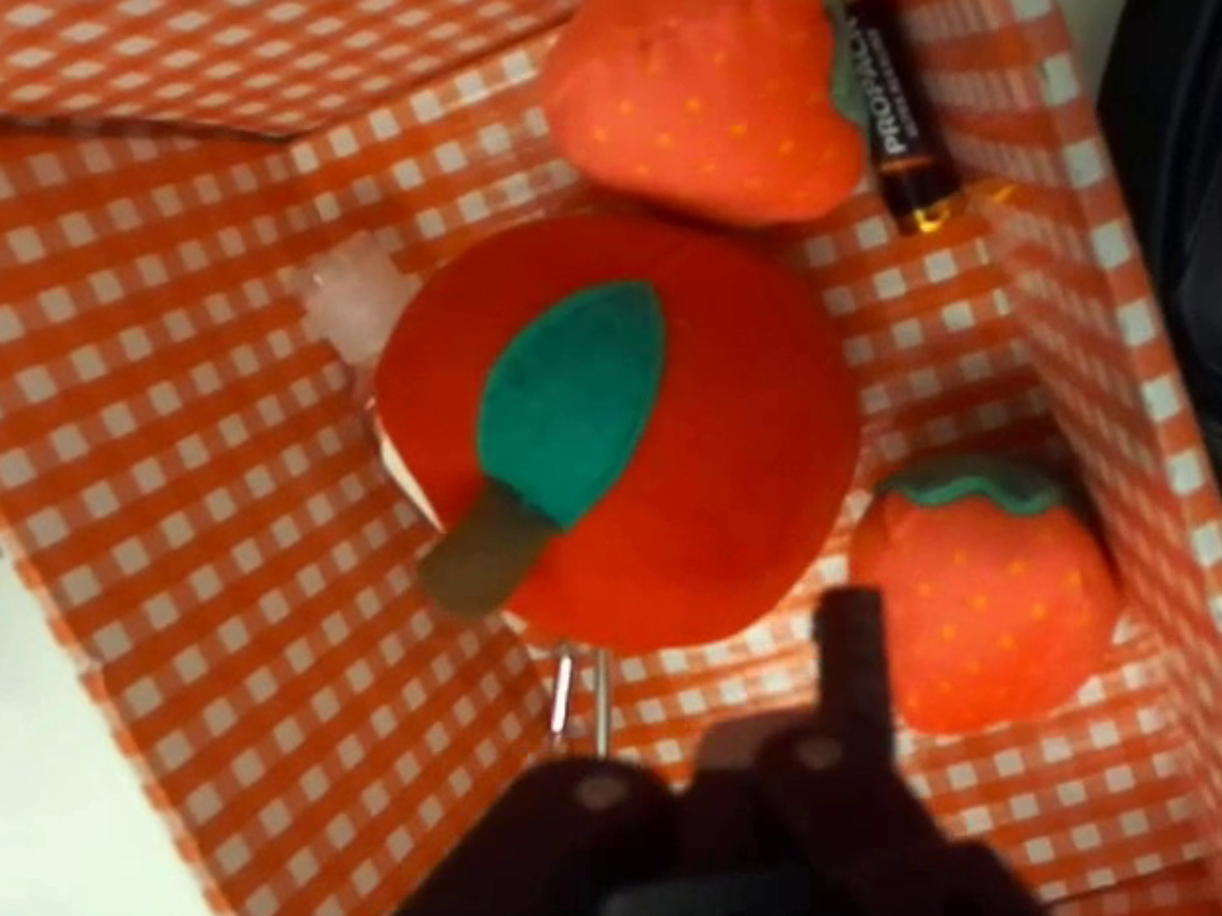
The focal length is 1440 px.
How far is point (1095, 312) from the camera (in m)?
0.194
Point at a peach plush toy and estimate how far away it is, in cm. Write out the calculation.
Location: (750, 446)
Edges: (563, 215), (677, 648)
Span in the image = sqrt((677 - 563)**2 + (648 - 215)**2) = 448 px
Real span ~ 7.5 cm
Depth = focal length * real span / span in the image = 1440 * 7.5 / 448 = 24.1 cm
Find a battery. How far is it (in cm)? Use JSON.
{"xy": [909, 132], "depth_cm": 25.9}
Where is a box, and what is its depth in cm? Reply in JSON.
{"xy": [26, 367], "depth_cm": 23.8}
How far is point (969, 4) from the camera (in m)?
0.190
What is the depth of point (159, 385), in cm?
26.1
